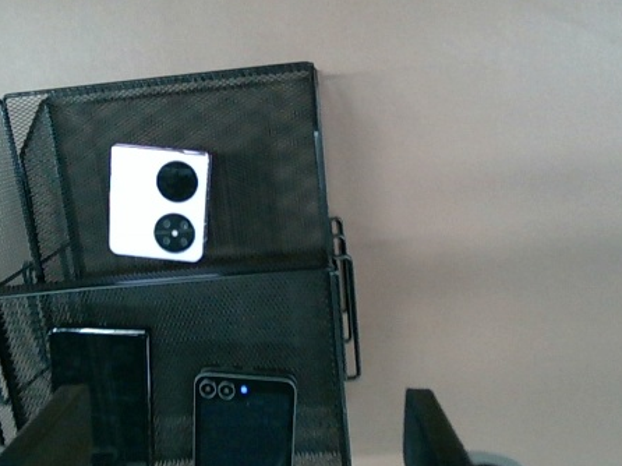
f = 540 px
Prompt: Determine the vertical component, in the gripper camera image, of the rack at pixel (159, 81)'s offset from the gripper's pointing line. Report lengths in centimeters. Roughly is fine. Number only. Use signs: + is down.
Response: -13

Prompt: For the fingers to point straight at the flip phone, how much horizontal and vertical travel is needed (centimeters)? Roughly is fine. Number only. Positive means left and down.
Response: (2, 12)

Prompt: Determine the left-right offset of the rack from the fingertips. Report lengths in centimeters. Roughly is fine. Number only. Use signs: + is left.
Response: 10

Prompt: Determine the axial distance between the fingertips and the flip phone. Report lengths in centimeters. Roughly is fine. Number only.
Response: 20

